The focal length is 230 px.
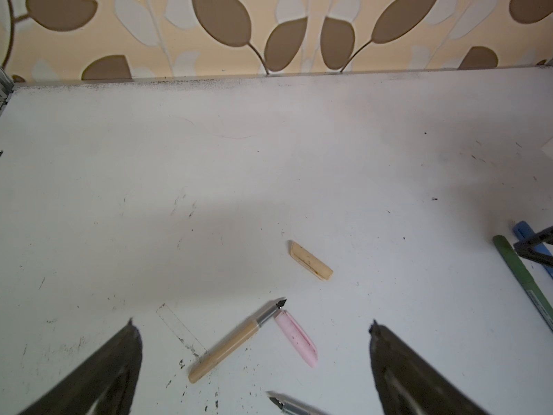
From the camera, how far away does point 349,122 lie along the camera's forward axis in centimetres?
42.4

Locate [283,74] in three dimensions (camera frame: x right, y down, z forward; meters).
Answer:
(0.014, -0.266, 0.498)

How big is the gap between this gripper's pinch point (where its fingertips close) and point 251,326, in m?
0.172

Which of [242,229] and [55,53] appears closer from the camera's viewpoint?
[242,229]

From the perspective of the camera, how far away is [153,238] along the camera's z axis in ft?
0.940

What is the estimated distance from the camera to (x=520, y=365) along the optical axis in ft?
0.909

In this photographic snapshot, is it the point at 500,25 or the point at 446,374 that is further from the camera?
the point at 500,25

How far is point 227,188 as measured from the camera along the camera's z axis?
1.093 feet

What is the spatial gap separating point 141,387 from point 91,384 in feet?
0.699

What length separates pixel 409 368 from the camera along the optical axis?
0.075m

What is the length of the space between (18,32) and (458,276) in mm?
750

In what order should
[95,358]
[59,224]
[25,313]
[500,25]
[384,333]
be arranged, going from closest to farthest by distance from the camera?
[95,358] → [384,333] → [25,313] → [59,224] → [500,25]

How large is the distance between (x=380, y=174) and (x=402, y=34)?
0.301 m

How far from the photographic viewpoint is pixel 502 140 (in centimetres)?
44.2

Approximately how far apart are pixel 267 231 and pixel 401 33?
0.461m

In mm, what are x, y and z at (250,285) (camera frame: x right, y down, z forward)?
(-32, 88, 276)

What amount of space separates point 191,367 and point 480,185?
0.470 m

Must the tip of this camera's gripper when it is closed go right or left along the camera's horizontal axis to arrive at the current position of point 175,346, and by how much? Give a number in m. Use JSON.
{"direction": "left", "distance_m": 0.099}

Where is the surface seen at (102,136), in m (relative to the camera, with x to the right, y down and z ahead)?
(-0.283, -0.109, 0.351)

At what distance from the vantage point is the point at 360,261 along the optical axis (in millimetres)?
308

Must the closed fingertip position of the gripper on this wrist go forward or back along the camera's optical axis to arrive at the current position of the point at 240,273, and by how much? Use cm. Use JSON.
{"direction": "forward", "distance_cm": 18.8}

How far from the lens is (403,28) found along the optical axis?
46.8cm

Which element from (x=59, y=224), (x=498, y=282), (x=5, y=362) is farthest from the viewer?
(x=498, y=282)

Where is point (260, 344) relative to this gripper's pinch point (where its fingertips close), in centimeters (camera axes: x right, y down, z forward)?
(-0.9, 8.8, 15.7)

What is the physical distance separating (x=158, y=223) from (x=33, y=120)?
296 mm

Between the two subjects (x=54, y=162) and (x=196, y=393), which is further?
(x=54, y=162)

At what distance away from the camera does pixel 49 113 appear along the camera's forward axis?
359 millimetres
